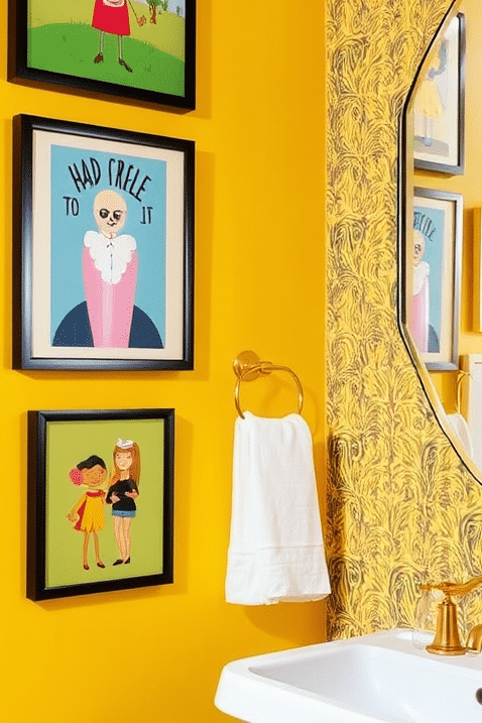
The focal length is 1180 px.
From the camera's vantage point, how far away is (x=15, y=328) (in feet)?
7.46

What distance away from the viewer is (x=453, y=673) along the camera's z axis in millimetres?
2085

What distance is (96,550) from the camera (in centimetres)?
236

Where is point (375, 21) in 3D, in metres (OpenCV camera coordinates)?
(0.30, -0.74, 2.65)

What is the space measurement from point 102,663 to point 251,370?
2.32 ft

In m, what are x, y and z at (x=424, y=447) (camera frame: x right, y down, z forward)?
(0.39, 0.18, 2.48)

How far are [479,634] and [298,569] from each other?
22.2 inches

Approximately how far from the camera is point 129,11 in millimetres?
2440

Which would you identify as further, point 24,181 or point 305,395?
point 305,395

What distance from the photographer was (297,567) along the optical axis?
2513 millimetres

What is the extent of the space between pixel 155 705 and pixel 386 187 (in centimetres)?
122

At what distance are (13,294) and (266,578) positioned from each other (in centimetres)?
78

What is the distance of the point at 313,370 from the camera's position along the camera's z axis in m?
2.75

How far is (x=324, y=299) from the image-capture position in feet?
9.12

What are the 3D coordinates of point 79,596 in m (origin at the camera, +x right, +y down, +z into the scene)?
(-0.32, 0.47, 2.35)

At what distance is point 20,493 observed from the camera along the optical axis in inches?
89.9

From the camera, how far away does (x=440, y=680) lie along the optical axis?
212 cm

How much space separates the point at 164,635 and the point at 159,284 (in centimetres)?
74

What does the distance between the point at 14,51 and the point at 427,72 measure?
0.83 m

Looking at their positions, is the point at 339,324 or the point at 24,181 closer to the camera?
the point at 24,181
